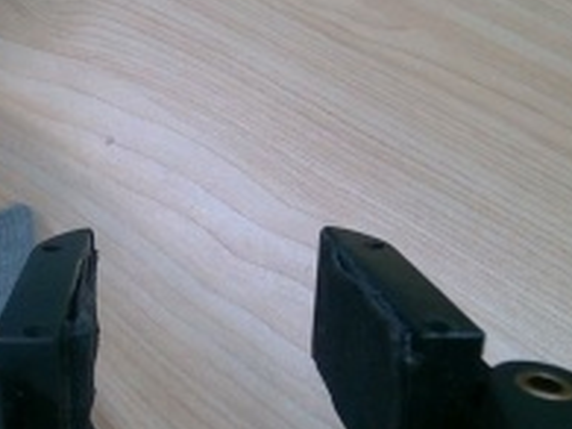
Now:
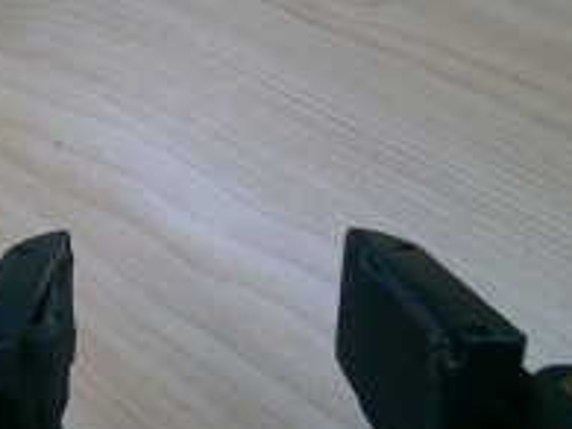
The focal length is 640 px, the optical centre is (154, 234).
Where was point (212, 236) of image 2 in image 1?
[253, 229]
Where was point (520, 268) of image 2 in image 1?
[523, 267]
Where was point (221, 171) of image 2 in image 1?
[260, 172]
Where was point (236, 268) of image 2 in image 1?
[274, 258]
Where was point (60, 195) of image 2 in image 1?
[112, 186]
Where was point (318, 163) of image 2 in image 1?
[347, 168]
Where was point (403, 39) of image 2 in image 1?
[423, 62]
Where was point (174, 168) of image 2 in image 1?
[217, 167]
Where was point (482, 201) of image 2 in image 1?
[491, 208]
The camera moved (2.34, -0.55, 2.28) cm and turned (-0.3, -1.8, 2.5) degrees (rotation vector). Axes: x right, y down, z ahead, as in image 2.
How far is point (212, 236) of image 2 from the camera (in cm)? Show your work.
Same point in image 1: (253, 229)
Lens distortion: small
Corrected for the turn = (253, 229) rotated by (0.3, 1.8, -2.5) degrees = (273, 221)
Parallax in x = 273 − 212 = 61 px
Pixels from centre = 273 − 154 = 119 px
Depth = (focal length × move right − pixels from centre × move ahead) ÷ parallax = (640 × 2.34 − 119 × 2.28) ÷ 61 = (1497.6 − 271.32) ÷ 61 = 1226.28 ÷ 61 = 20.1 cm
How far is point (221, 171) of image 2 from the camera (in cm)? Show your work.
Same point in image 1: (260, 172)
Lens distortion: small
Corrected for the turn = (260, 172) rotated by (0.3, 1.8, -2.5) degrees = (278, 163)
Parallax in x = 278 − 221 = 57 px
Pixels from centre = 278 − 154 = 124 px
Depth = (focal length × move right − pixels from centre × move ahead) ÷ parallax = (640 × 2.34 − 124 × 2.28) ÷ 57 = (1497.6 − 282.72) ÷ 57 = 1214.88 ÷ 57 = 21.3 cm
